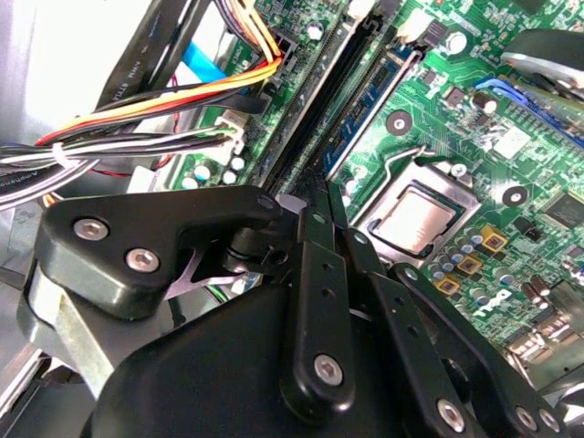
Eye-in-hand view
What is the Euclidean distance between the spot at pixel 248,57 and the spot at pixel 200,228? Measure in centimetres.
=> Approx. 9.3 cm
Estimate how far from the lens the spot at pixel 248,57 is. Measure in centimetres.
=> Approx. 15.5 cm
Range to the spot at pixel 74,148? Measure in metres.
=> Approx. 0.120 m
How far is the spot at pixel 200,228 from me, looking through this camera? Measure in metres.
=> Approx. 0.095 m
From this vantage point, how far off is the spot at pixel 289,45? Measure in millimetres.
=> Approx. 132 mm
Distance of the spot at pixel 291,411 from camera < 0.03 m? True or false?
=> False
